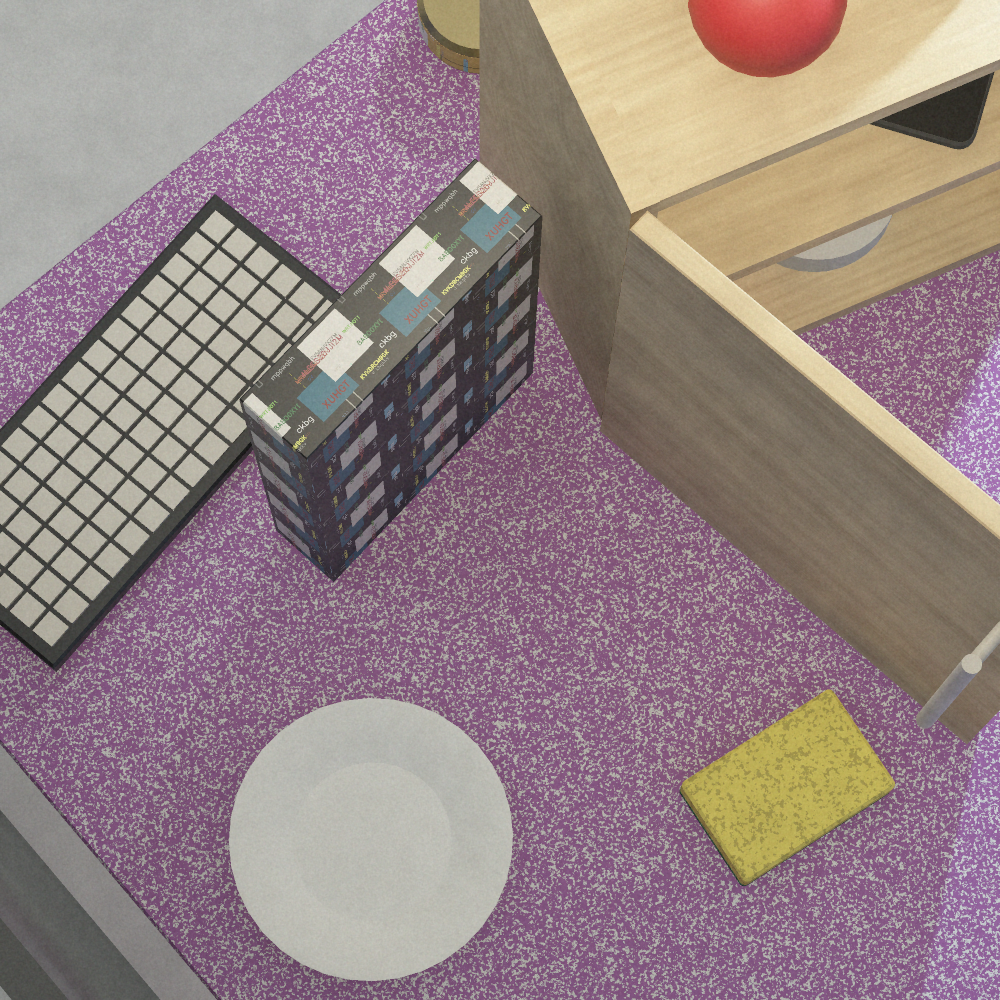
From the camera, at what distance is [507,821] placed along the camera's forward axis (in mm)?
1743

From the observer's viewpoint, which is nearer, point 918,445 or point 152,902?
point 918,445

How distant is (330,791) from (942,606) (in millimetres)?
412

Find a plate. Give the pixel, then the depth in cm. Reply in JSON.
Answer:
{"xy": [370, 839], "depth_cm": 175.5}

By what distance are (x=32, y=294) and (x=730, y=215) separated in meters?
0.478

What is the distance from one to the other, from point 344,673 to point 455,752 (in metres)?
0.089

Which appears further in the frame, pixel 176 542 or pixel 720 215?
pixel 176 542

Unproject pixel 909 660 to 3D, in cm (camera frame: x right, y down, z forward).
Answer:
(24.7, 9.7, 171.8)

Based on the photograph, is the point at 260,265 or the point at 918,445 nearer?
the point at 918,445

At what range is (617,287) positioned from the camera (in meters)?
1.585

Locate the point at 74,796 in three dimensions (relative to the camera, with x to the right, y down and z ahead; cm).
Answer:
(-26.3, 18.3, 176.4)

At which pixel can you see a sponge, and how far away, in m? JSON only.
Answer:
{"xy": [786, 787], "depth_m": 1.743}

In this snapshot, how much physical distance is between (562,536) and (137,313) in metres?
0.307

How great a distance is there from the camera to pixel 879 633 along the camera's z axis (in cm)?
171.9

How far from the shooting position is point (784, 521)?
5.506ft

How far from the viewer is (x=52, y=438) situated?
180.5 centimetres

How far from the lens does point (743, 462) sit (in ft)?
5.394

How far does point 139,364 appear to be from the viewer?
181.8 centimetres

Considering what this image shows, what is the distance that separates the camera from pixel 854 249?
5.959 feet
